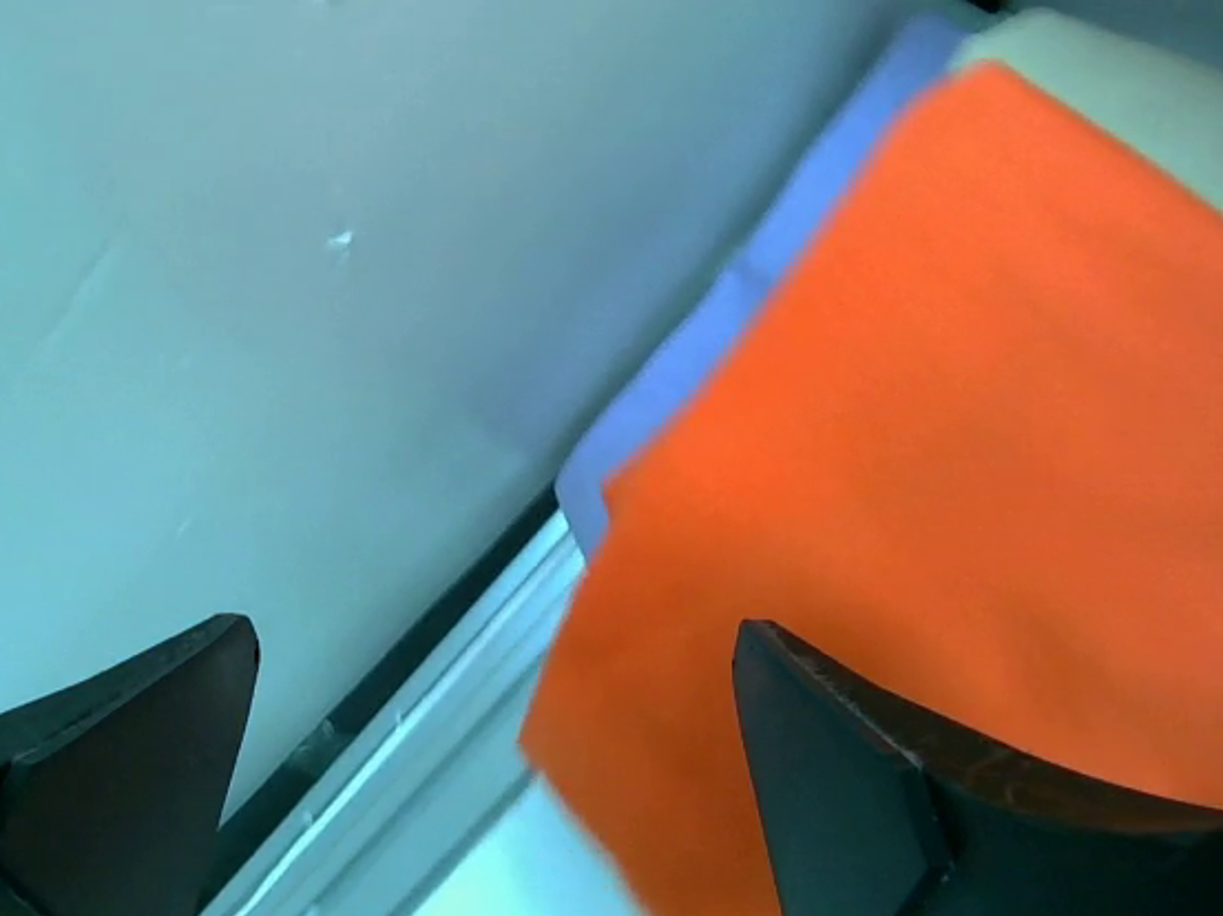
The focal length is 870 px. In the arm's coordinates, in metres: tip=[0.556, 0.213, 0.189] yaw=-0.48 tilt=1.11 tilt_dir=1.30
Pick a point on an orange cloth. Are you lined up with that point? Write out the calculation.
Orange cloth: pixel (963, 463)
Where the gripper would land, going straight down: (647, 662)
Gap right in the picture ≈ 0.082 m
Gap up in the picture ≈ 0.045 m
Picture right, in the arm's axes = (cos(yaw), sin(yaw)) = (cos(-0.48), sin(-0.48)) = (0.887, -0.462)
Picture up, in the arm's axes = (-sin(yaw), cos(yaw)) = (0.462, 0.887)
Move = gap right · picture right + gap up · picture up = 0.082 · (0.887, -0.462) + 0.045 · (0.462, 0.887) = (0.094, 0.002) m
Goal = tip + move = (0.556, 0.213) + (0.094, 0.002) = (0.650, 0.215) m
Length of the move = √(0.094² + 0.002²) = 0.094 m
Lined up (within 0.02 m)? 0.094 ≥ 0.02, so no
